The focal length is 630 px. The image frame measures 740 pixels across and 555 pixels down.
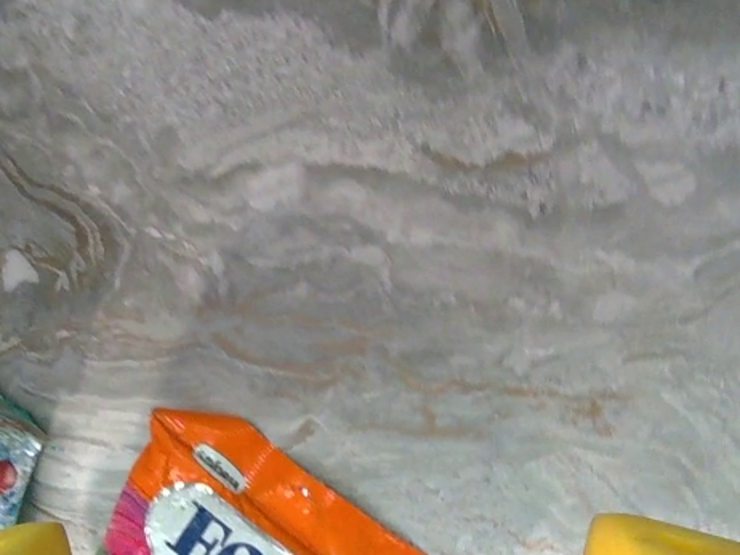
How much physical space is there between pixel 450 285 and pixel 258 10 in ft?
0.39

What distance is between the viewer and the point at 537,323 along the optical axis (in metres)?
0.20

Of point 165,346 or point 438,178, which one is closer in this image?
point 438,178

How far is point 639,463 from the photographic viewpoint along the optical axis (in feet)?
0.62

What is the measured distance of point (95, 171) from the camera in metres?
0.25

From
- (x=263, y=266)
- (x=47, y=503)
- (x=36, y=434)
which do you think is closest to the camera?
(x=263, y=266)

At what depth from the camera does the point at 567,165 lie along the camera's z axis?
19.2cm

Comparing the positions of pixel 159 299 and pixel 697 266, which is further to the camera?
pixel 159 299

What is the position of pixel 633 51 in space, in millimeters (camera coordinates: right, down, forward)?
(74, -63, 185)

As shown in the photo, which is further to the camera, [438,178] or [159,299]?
[159,299]

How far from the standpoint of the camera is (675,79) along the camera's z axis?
183 mm

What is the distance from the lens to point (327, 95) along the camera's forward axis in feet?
0.70

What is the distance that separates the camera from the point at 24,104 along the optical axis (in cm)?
25.9

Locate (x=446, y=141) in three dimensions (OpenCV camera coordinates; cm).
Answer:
(2.4, -4.3, 20.3)

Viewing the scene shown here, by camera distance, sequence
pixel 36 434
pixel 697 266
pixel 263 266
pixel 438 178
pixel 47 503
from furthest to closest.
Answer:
pixel 47 503, pixel 36 434, pixel 263 266, pixel 438 178, pixel 697 266

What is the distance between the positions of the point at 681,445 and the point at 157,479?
17.4 centimetres

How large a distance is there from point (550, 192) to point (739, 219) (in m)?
0.05

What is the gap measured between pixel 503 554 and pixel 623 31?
165mm

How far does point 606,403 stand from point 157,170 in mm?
179

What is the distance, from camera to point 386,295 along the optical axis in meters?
0.21

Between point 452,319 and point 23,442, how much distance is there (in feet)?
0.61

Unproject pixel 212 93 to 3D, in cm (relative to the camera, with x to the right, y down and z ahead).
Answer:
(-5.8, -6.7, 22.9)

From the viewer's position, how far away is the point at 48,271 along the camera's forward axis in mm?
261
